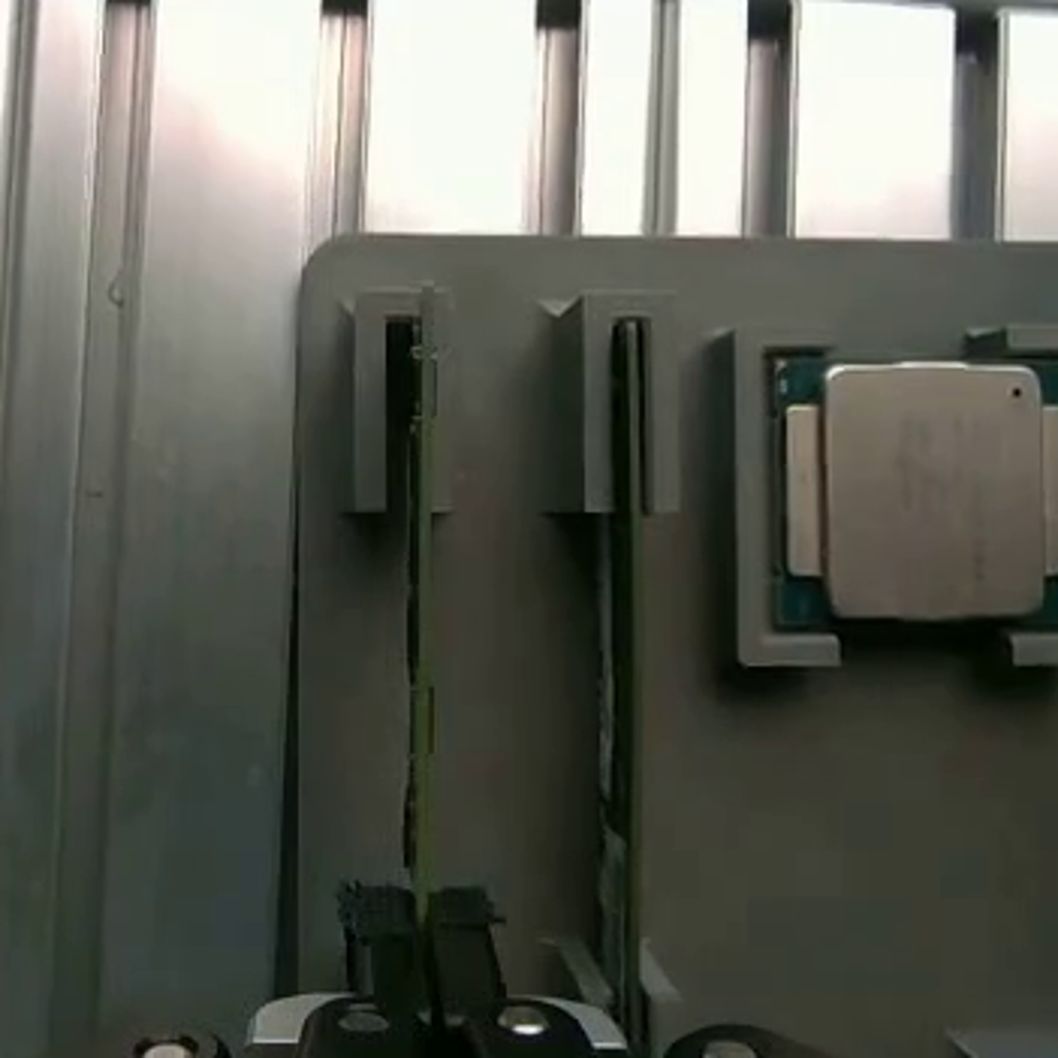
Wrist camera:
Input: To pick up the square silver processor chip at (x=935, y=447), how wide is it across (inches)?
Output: It's about 1.5 in across.
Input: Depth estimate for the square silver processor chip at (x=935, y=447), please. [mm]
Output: I'd estimate 198 mm.
